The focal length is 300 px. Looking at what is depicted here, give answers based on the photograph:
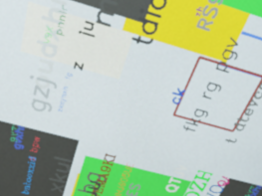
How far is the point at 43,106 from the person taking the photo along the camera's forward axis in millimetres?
188

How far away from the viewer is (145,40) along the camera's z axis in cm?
17.8

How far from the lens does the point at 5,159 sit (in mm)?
201

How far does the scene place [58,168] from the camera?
8.15 inches

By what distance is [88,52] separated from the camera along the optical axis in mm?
177

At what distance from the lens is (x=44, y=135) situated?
0.196 metres
